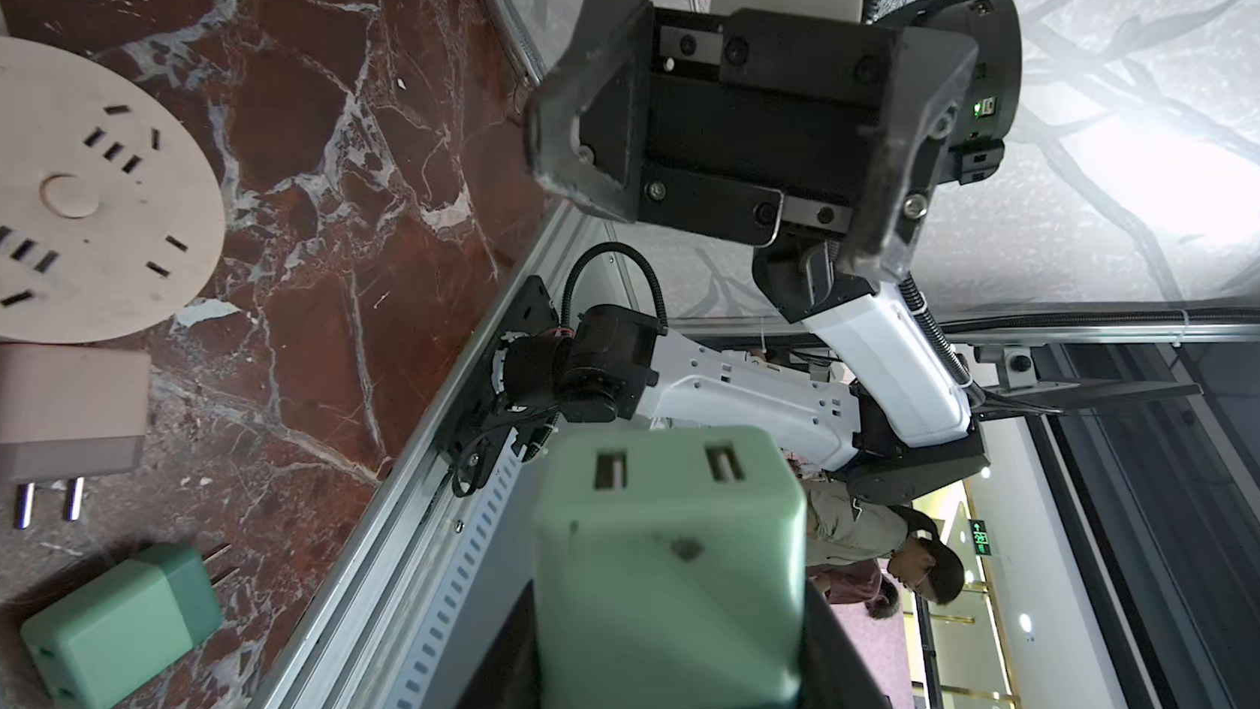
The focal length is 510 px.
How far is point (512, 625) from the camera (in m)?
0.079
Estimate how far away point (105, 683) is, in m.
0.197
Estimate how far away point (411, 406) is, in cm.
37.7
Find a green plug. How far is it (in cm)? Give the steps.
Pixel: (124, 626)
Edges: (96, 578), (155, 674)
Size in pixels = √((155 - 96)² + (674 - 578)²) = 113 px
True size ≈ 4.4 cm
Depth = focal length × true size / size in pixels = 510 × 4.4 / 113 = 19.9 cm
